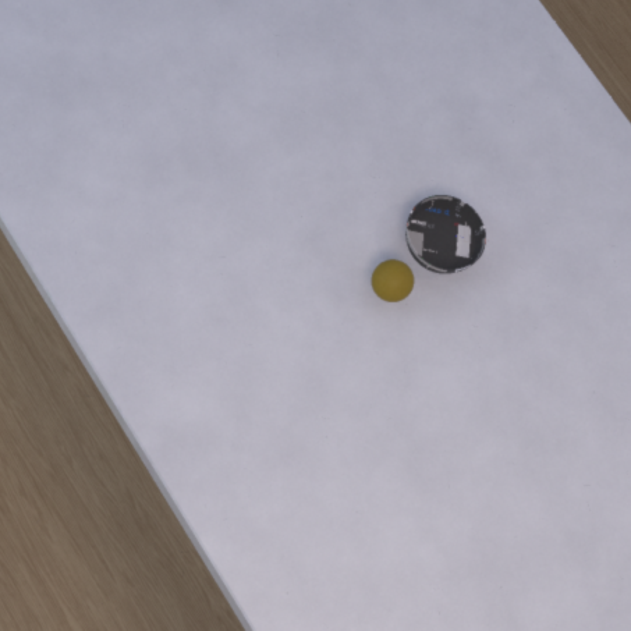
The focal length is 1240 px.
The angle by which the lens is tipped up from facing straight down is 24 deg.
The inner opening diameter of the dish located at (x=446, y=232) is 3.0 inches.
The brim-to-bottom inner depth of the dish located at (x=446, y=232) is 0.7 inches.
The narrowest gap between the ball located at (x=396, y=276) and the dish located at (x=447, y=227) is 0.6 inches.
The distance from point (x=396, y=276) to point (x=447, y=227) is 4.0 inches.
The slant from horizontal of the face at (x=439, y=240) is 0 deg.
